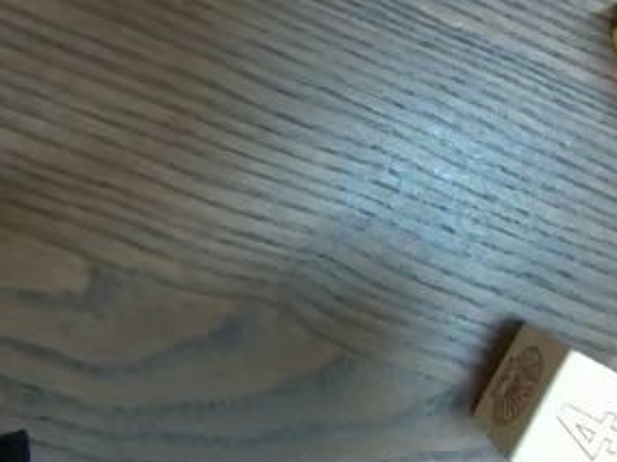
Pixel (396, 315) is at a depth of 18.5cm.
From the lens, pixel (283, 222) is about 18.1cm away.
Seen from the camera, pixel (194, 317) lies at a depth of 18.1cm.
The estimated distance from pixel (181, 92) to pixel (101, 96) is 1.9cm.
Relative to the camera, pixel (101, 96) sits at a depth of 17.5cm.
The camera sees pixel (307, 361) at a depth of 18.4cm.
